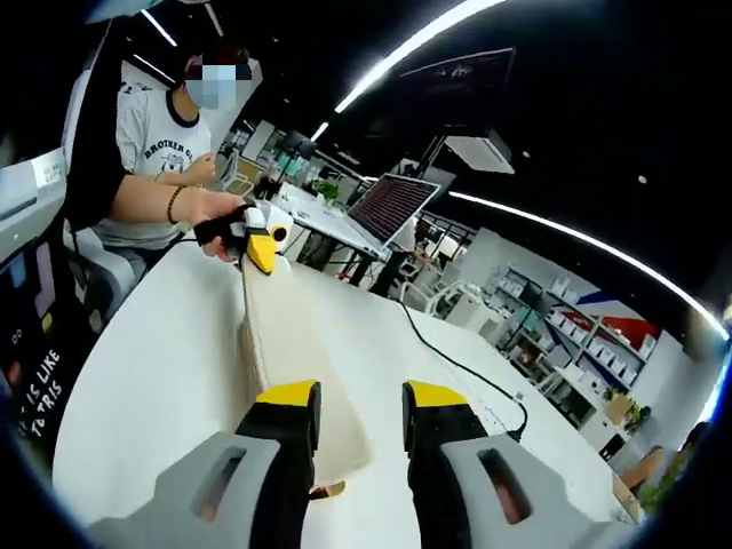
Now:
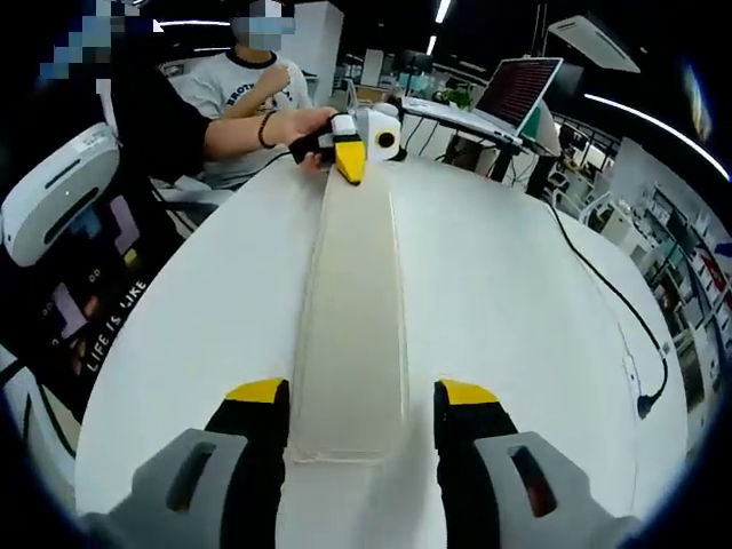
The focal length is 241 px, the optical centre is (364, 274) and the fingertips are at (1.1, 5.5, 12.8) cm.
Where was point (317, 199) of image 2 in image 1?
[222, 285]
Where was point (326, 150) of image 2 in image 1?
[237, 238]
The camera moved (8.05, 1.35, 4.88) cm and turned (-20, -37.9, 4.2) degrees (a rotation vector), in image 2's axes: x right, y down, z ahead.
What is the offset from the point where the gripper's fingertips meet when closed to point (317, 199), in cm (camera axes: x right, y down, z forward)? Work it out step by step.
Match in image 1: (222, 285)
Lens distortion: too large to triangulate
Depth by eye ≈ 27.5 cm
Right of the camera ≈ -5.6 cm
Down from the camera ≈ -8.9 cm
From the fingertips = (right, down, depth) - fingertips = (-5.6, -8.9, 27.5) - (1.1, 5.5, 12.8) = (-6.7, -14.4, 14.7) cm
Between the fingers? no
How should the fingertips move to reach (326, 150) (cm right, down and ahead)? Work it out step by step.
Match in image 1: (237, 238)
Lens distortion: too large to triangulate
Depth by eye ≈ 25.7 cm
Right of the camera ≈ -4.4 cm
Down from the camera ≈ -14.7 cm
From the fingertips = (right, down, depth) - fingertips = (-4.4, -14.7, 25.7) - (1.1, 5.5, 12.8) = (-5.5, -20.2, 12.9) cm
Between the fingers? no
